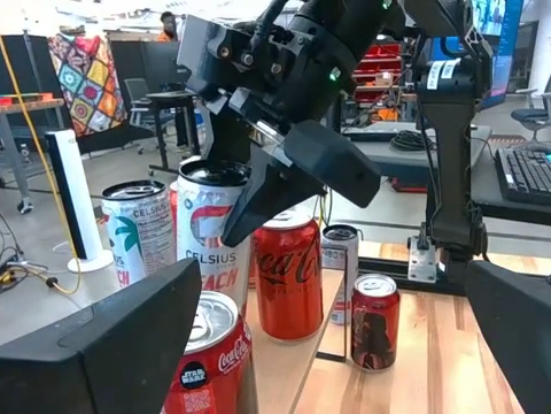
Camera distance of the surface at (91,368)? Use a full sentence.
The distance from the camera to the surface at (91,368) is 6.2 cm.
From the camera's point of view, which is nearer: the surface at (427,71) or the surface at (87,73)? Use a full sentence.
Of the surface at (87,73) and the surface at (427,71), the one nearer the lens is the surface at (427,71).
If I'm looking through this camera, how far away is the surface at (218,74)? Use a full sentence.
The camera sees the surface at (218,74) at a depth of 22.5 cm.
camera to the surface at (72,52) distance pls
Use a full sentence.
The surface at (72,52) has a depth from the camera of 502.2 cm.
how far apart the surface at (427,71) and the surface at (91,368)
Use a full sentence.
The distance of the surface at (427,71) from the surface at (91,368) is about 49.6 cm.
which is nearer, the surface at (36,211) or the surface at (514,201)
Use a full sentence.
Between the surface at (514,201) and the surface at (36,211), the nearer to the camera turns out to be the surface at (514,201).
